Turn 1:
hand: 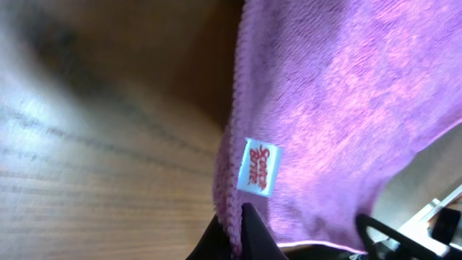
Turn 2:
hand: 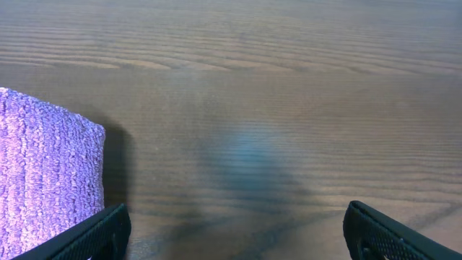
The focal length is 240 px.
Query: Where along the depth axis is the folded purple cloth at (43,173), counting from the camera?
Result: 13.3 centimeters
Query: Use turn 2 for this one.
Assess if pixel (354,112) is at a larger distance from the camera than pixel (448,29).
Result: no
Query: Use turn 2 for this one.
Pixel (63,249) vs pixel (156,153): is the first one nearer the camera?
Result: yes
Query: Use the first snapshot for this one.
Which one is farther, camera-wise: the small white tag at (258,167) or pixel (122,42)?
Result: the small white tag at (258,167)
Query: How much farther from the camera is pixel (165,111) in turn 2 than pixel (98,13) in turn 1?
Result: 18.5 centimeters
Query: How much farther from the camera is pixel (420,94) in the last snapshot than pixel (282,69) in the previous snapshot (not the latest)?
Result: 19.4 centimeters
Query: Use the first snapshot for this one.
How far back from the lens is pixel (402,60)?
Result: 14.7 centimeters
